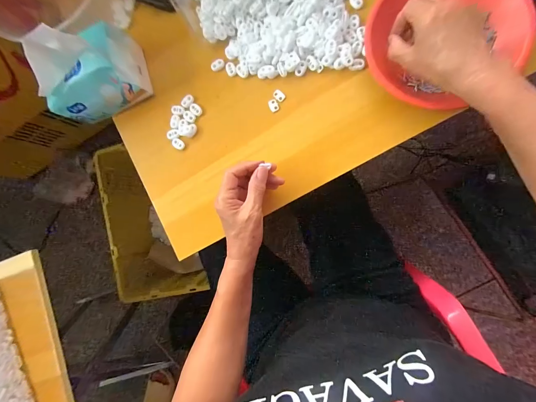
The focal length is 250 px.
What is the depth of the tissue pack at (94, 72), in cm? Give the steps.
Opposite edges: (30, 67), (147, 67)
True span: about 17.7 cm
Span in the image = 147 - 30 = 117 px
Depth = focal length * true span / span in the image = 250 * 17.7 / 117 = 37.8 cm
